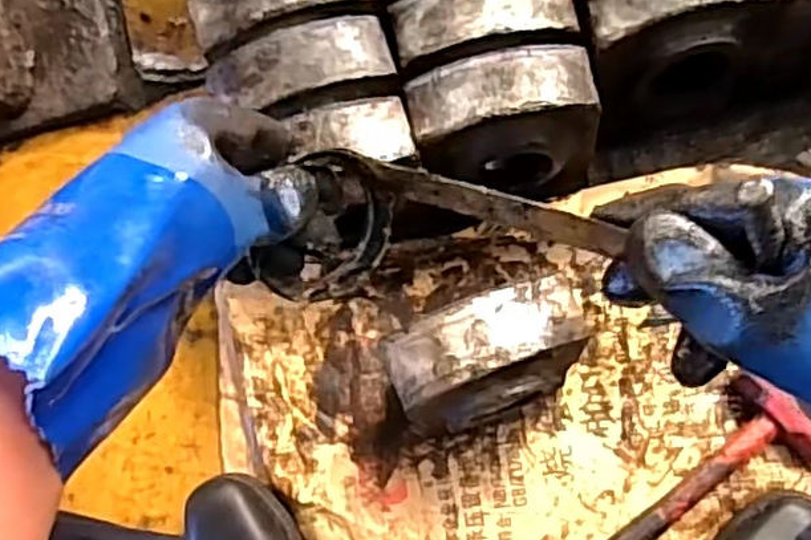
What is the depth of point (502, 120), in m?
0.675
